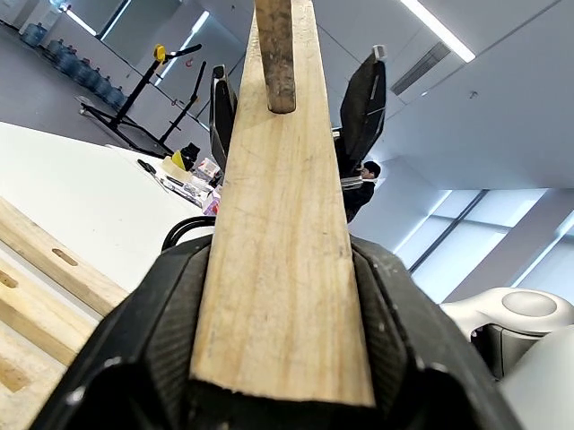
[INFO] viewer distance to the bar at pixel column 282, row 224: 85 millimeters
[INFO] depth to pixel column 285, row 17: 96 millimeters
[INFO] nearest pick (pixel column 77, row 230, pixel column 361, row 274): pixel column 361, row 274
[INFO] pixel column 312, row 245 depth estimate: 81 millimeters
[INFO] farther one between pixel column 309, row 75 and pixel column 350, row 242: pixel column 309, row 75
